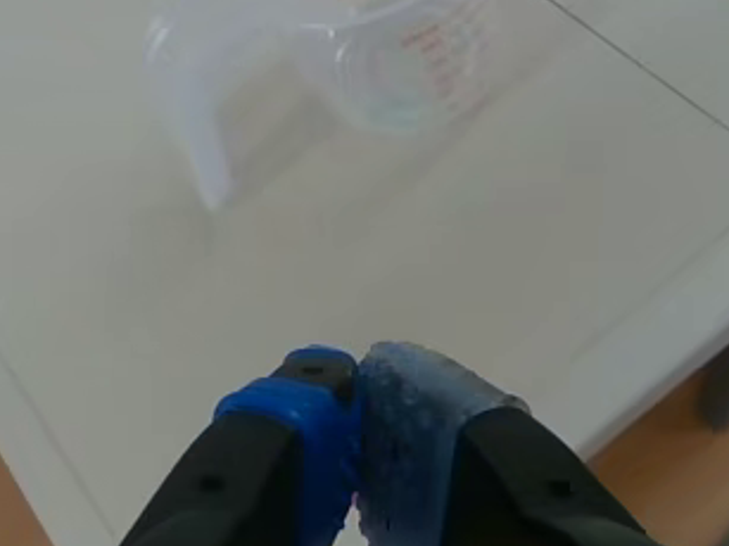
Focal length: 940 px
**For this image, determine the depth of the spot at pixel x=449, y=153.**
0.352 m.

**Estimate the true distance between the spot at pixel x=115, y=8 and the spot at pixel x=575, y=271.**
0.244 m.

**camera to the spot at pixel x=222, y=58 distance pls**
0.311 m.

